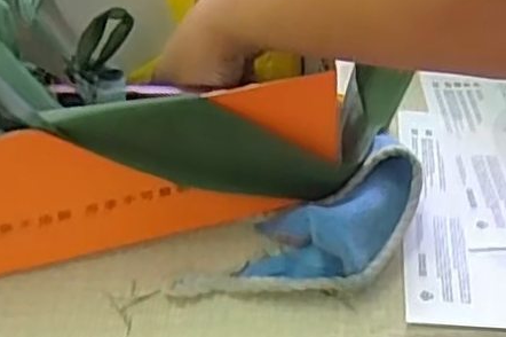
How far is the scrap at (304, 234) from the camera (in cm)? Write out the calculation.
Opposite edges: (174, 296), (396, 138)
Actual size ≈ 18.0 cm
Apparent size = √((396 - 174)² + (296 - 138)²) = 272 px
Focal length ≈ 770 px
Depth = focal length × actual size / apparent size = 770 × 18.0 / 272 = 51.0 cm
